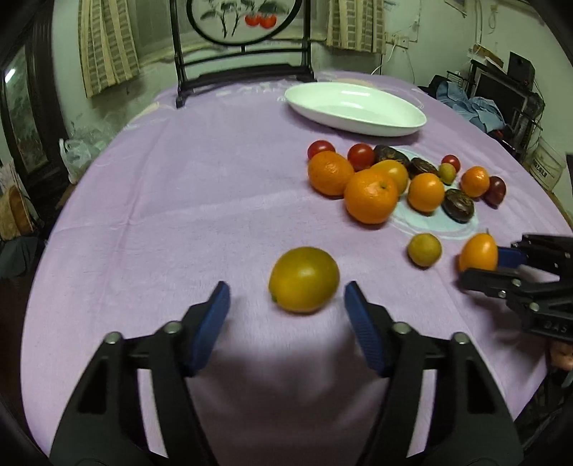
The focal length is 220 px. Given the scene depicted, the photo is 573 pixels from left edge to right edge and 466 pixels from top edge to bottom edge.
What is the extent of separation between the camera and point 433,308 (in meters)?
0.123

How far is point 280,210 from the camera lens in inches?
7.37

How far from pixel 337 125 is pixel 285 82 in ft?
1.126

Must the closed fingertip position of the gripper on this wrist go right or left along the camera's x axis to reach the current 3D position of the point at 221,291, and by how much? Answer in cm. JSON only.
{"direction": "left", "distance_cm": 3.2}

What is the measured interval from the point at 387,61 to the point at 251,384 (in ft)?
5.038

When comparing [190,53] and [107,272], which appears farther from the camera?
[190,53]

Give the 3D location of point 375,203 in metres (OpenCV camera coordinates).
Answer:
(0.066, -0.018, 0.155)

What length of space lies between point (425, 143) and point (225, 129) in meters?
0.320

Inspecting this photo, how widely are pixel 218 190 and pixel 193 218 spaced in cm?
4.0

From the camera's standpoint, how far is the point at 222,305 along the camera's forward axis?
10.3cm

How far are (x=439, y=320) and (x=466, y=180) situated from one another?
185 millimetres

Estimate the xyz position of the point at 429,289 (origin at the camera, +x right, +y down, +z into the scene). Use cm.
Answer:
(10.5, 4.5, 13.3)

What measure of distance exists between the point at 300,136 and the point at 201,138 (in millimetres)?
142

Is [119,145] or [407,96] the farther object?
[407,96]

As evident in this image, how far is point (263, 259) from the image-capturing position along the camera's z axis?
0.510 ft

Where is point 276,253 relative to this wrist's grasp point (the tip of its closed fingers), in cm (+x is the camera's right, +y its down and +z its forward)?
(-0.7, -1.6, 2.8)

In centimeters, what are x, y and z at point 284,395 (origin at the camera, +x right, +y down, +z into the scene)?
(-0.1, 9.1, 9.4)

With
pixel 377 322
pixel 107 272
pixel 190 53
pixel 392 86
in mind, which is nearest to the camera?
pixel 377 322

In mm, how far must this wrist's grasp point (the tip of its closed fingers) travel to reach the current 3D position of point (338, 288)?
36

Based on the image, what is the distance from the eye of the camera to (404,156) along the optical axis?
0.218 m

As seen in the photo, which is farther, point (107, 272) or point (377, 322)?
point (107, 272)

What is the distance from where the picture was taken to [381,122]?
32.3 cm

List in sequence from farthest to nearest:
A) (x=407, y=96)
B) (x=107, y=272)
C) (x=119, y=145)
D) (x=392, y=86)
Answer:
1. (x=392, y=86)
2. (x=407, y=96)
3. (x=119, y=145)
4. (x=107, y=272)

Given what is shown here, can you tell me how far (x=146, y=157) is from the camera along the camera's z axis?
0.252 m

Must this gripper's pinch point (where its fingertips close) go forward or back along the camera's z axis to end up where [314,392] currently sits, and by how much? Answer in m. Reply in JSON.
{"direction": "back", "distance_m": 0.036}

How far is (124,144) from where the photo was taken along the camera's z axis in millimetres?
283

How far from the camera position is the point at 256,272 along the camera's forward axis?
0.148 m
